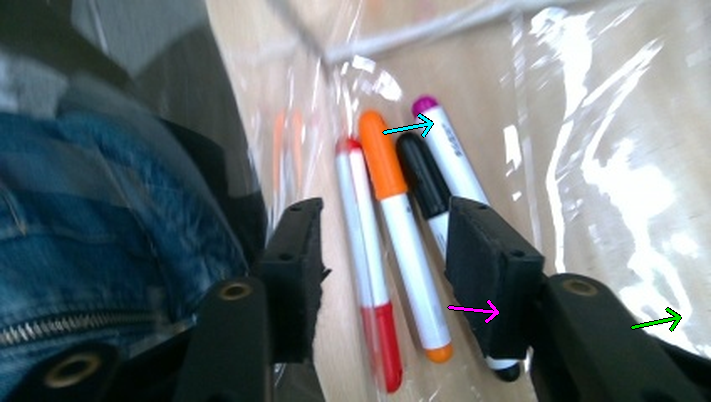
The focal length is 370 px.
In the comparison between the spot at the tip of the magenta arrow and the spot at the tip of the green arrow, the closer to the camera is the spot at the tip of the magenta arrow.
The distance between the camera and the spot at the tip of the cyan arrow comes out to 0.19 metres.
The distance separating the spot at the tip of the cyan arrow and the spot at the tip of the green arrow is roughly 0.15 metres.
